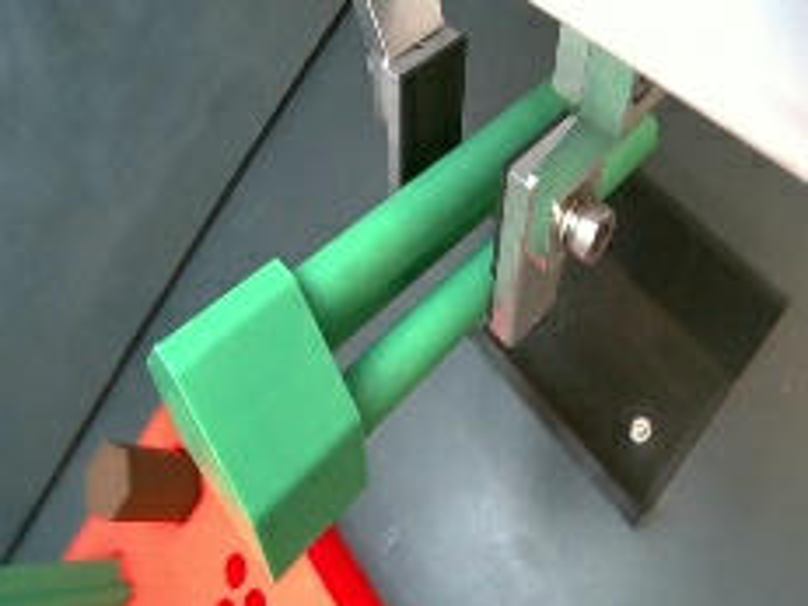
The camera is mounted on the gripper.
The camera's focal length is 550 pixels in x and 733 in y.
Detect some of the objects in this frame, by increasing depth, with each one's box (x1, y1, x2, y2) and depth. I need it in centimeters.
1. green cylinder: [294, 81, 567, 347]; 13.0 cm
2. green cylinder: [343, 242, 493, 434]; 14.6 cm
3. brown hexagonal peg: [87, 441, 199, 522]; 28.1 cm

